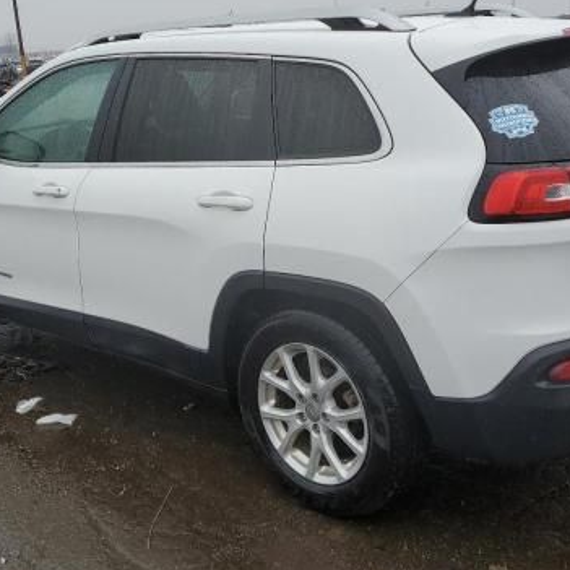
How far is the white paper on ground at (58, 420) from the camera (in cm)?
403.5
